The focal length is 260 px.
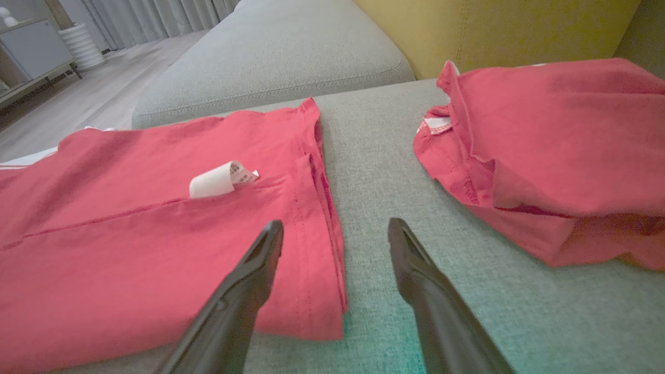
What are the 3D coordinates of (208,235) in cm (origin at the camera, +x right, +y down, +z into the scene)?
(-7.1, 2.8, 14.7)

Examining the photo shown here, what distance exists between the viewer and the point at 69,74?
2422mm

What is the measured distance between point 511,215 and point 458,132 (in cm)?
6.8

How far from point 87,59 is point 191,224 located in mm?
3410

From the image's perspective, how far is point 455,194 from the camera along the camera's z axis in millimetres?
144

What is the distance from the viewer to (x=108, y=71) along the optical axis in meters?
2.292

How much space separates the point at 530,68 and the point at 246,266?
8.43 inches

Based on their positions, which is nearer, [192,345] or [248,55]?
[192,345]

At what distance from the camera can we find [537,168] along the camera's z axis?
120mm

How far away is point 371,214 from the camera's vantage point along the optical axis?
0.153 m

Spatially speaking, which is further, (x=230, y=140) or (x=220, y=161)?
(x=230, y=140)

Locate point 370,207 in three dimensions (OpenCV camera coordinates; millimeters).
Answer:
(23, 12, 157)

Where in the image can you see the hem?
[326, 205]

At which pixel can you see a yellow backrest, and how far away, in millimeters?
(495, 27), 384 millimeters

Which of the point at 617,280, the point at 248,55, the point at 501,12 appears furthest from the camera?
the point at 248,55

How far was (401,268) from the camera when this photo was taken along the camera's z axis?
82mm

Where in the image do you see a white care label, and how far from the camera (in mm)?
[221,180], 154 mm

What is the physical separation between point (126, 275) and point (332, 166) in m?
0.139

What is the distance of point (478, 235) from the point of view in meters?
0.135

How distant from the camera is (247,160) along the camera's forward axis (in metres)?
0.204
